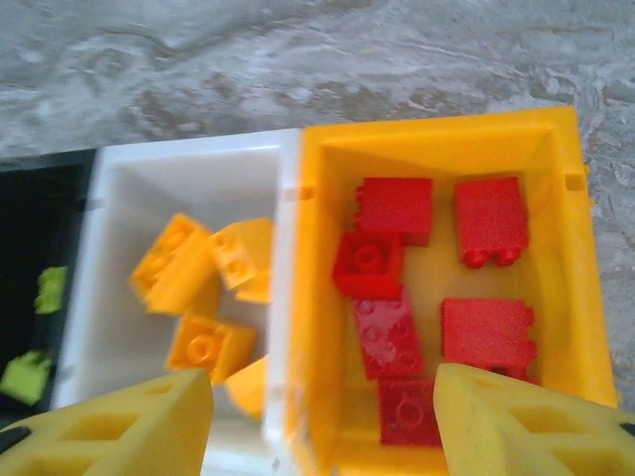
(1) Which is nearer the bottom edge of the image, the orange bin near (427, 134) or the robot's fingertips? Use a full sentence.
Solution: The robot's fingertips are nearer the bottom of the image than the orange bin near (427, 134).
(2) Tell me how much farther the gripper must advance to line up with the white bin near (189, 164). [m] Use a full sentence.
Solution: In the pointing direction, the distance still to close between the jaws and the white bin near (189, 164) is 0.14m.
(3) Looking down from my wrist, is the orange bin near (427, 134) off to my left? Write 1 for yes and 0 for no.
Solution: 0
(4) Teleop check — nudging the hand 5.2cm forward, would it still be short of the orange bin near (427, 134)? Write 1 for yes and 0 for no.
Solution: 1
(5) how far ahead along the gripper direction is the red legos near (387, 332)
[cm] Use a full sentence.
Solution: Along where the gripper points, the separation between its tips and the red legos near (387, 332) is 10cm.
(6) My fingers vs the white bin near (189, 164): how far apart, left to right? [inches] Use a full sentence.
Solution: Compared with the fingertips, the white bin near (189, 164) sits off to the side by 3in left.
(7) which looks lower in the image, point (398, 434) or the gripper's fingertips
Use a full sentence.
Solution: In the image, point (398, 434) appears lower than the gripper's fingertips.
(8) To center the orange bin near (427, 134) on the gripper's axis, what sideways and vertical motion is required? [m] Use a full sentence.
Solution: The sideways and vertical offset from the gripper's axis to the orange bin near (427, 134) is 0.05m right and 0.04m up.
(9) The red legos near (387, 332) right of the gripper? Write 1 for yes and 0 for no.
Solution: 1
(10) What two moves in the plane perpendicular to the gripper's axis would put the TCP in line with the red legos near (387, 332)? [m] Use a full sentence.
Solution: To center the red legos near (387, 332) on the tool axis, the gripper moves 0.04m right and 0.06m down.
